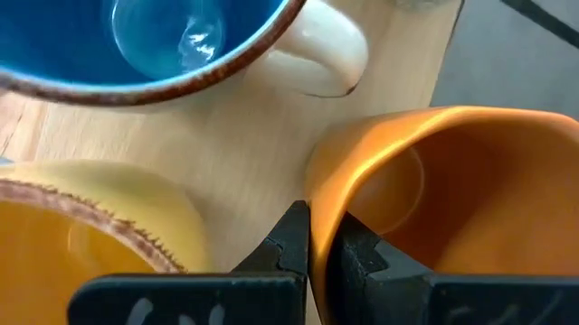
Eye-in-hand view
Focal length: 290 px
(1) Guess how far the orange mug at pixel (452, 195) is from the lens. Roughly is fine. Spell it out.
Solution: fourteen centimetres
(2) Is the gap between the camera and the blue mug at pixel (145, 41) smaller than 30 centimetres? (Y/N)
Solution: Y
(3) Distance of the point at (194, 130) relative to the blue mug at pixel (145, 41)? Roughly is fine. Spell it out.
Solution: five centimetres
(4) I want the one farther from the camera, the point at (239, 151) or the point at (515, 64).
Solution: the point at (515, 64)
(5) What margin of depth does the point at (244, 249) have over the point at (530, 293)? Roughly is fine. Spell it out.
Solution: thirteen centimetres
